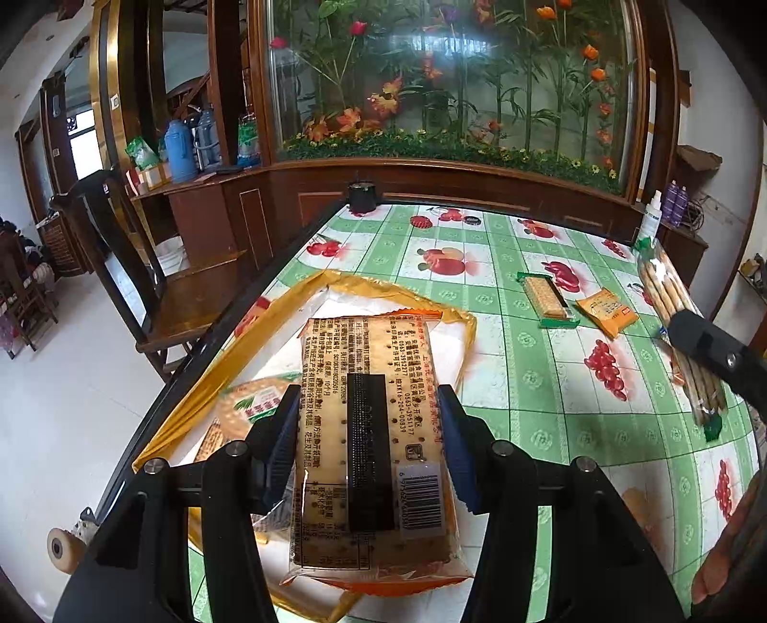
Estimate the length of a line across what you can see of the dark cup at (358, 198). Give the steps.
Real size ≈ 6.6 cm
Edges: (346, 202), (376, 193)
Size in pixels = sqrt((376 - 346)^2 + (202 - 193)^2) = 31 px
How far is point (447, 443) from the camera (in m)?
0.092
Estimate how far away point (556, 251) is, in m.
0.460
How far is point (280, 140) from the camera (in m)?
1.207
